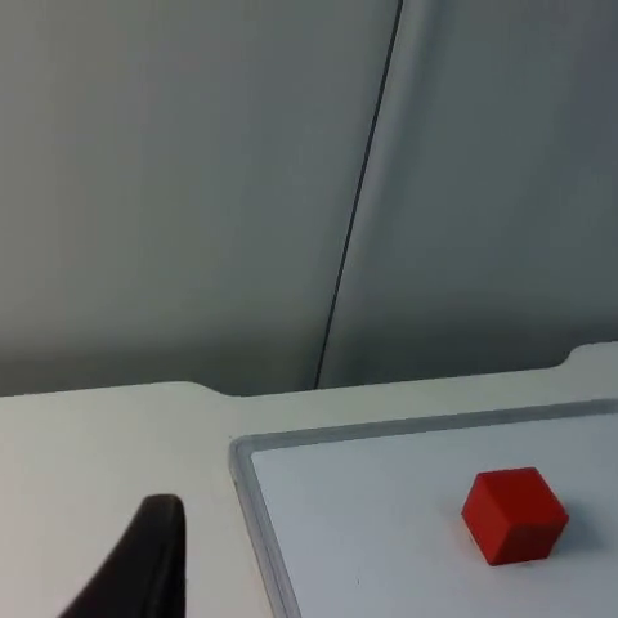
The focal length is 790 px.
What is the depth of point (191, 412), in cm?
70.3
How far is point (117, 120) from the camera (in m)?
0.613
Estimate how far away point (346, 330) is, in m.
0.795
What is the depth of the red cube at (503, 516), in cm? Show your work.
Physical size: about 7.2 cm
Edge pixels: (466, 521), (563, 509)
Apparent size = sqrt((563 - 466)^2 + (521 - 509)^2) = 98 px
Depth = focal length * physical size / apparent size = 790 * 7.2 / 98 = 58.0 cm
